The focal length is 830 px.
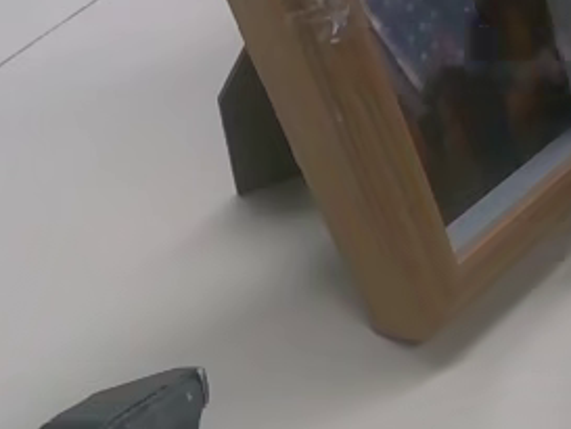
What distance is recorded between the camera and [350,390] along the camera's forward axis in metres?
0.21

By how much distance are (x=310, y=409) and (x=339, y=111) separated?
0.251ft

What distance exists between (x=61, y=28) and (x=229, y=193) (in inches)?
6.91

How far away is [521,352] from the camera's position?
0.22m

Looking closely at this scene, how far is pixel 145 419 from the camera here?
3.22 inches

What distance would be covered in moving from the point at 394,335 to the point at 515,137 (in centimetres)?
6.7

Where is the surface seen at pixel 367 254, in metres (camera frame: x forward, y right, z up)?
(0.206, 0.020, -0.010)

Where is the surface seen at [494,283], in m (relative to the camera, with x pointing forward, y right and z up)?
(0.237, 0.061, -0.020)

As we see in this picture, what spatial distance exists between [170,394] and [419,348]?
0.464ft

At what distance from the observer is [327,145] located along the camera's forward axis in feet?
0.64

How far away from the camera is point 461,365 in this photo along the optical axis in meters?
0.22

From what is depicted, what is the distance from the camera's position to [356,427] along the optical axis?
8.05 inches

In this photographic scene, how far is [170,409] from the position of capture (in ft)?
0.30

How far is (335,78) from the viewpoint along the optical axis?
189 mm

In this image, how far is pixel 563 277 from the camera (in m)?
0.24

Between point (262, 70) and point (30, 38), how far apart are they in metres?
0.25

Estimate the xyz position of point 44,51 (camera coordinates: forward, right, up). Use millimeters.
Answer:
(406, -108, 73)

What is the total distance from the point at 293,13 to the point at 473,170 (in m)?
0.07
